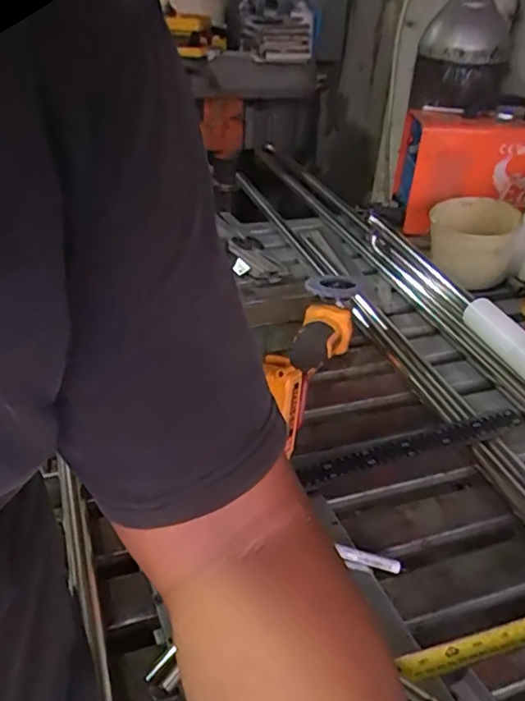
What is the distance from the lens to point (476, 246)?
1067 millimetres

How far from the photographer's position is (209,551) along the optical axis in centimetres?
28.2

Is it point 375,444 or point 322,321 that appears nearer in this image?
point 375,444

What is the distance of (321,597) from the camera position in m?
0.268

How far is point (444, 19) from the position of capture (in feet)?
4.273

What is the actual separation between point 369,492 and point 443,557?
10.3cm

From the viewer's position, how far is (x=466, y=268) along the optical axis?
1.135 m

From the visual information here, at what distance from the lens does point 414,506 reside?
2.080ft

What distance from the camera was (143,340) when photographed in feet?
0.852

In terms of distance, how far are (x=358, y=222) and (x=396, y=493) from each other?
2.436ft

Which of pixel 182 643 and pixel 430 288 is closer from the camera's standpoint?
pixel 182 643

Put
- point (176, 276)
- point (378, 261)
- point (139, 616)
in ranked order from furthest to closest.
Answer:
point (378, 261)
point (139, 616)
point (176, 276)

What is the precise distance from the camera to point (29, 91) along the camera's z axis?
18.7 cm

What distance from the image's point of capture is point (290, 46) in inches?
59.46

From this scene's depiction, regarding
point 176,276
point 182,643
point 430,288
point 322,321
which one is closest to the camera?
point 176,276

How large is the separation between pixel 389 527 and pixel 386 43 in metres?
1.972

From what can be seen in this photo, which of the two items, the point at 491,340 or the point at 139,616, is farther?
the point at 491,340

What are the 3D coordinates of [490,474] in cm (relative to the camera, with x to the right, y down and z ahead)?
(26.3, 14.3, 65.5)

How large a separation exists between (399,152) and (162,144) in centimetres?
129.8

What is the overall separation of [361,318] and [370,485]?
370 millimetres

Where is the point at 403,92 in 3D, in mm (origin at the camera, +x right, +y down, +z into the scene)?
(360, -659, 1487)

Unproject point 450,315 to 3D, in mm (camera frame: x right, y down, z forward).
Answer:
(306, -56, 932)

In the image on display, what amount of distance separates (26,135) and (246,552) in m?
0.203
